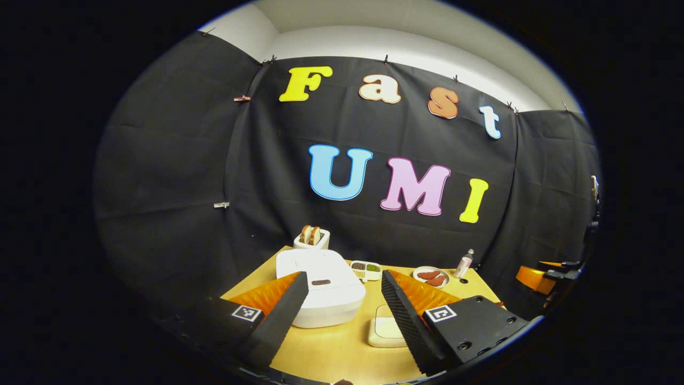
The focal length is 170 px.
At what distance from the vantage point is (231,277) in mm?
832

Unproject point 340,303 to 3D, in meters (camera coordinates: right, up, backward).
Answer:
(-0.006, -0.294, -0.335)

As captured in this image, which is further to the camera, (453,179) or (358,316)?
(453,179)

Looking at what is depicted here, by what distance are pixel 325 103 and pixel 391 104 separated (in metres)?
0.36

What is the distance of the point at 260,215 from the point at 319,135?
61.5 centimetres

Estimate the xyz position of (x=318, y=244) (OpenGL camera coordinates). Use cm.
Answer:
(-10.6, -23.5, -69.8)

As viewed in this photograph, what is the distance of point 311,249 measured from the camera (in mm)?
618

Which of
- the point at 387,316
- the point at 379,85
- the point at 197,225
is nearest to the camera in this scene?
the point at 387,316

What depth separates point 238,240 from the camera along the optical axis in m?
0.88

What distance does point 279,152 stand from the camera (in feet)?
2.86

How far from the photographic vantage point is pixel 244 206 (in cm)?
88.6

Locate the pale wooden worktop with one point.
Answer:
(331,347)

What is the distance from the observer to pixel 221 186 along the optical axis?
81.5cm

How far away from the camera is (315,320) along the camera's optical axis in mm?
325

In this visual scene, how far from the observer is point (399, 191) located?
0.84 m

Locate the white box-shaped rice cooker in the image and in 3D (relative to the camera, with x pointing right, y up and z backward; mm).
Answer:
(326, 291), at (-42, -274, -368)

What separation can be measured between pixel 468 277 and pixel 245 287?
1104mm

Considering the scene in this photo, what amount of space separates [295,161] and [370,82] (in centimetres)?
69.0

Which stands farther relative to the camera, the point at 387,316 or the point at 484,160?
the point at 484,160
